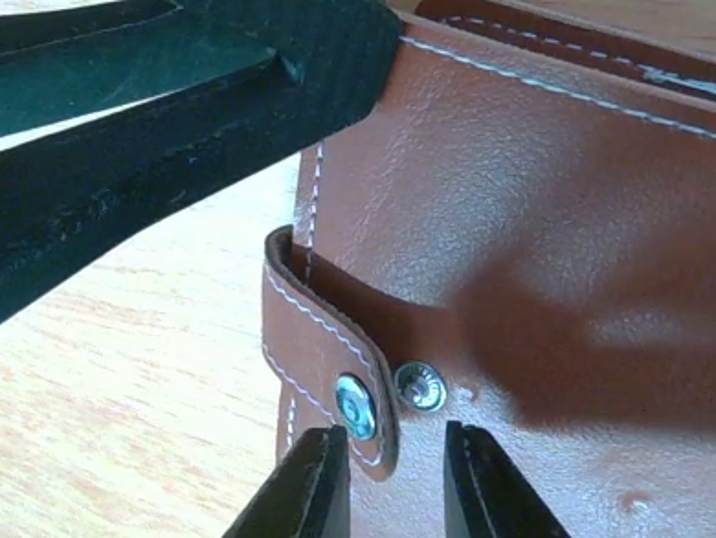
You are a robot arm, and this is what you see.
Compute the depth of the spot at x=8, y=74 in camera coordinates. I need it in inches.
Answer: 3.4
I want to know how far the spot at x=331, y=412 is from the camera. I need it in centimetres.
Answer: 11.5
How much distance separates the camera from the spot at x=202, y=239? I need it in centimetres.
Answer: 13.9
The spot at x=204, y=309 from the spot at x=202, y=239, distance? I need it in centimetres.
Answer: 1.7
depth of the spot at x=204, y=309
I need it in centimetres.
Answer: 14.9
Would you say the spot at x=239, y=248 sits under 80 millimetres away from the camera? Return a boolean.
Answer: False
